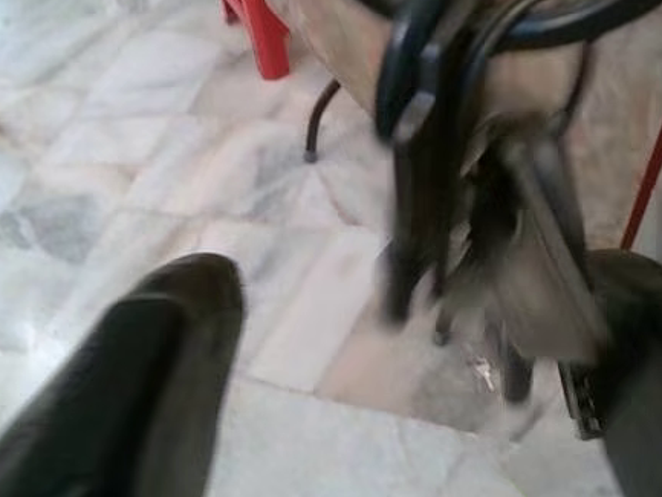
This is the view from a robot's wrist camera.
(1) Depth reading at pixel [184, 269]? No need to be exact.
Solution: Roughly 10 cm from the viewpoint.
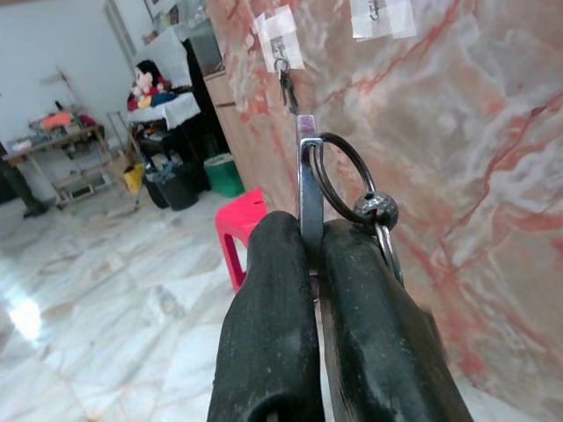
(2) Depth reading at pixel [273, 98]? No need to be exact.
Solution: Roughly 72 cm from the viewpoint.
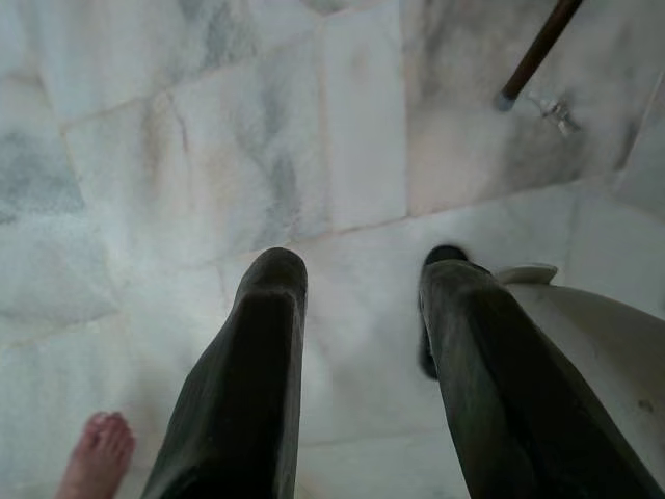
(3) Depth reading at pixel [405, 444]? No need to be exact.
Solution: Roughly 64 cm from the viewpoint.
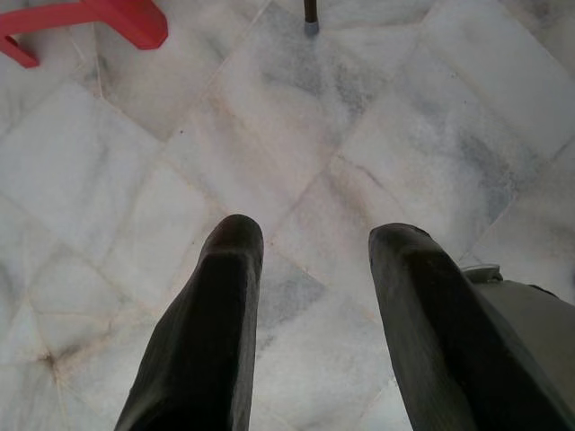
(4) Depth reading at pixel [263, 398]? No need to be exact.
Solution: Roughly 65 cm from the viewpoint.
